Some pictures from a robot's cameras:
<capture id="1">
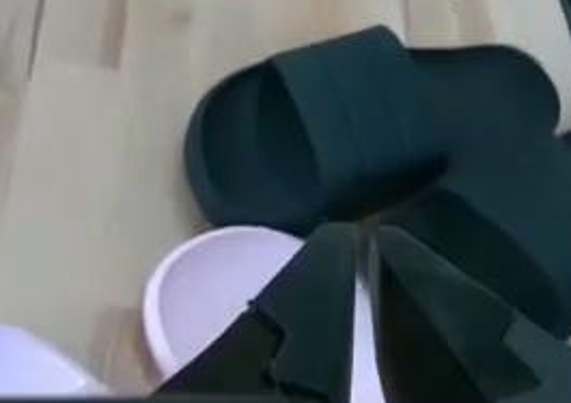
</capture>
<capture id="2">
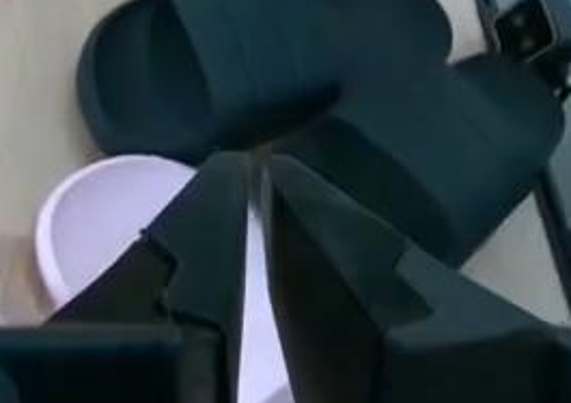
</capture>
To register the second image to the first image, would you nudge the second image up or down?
Down.
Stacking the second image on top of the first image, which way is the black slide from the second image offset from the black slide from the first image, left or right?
Left.
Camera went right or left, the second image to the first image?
Left.
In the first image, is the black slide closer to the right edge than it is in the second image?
Yes.
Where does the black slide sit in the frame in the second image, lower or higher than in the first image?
Higher.
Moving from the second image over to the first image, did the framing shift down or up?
Up.
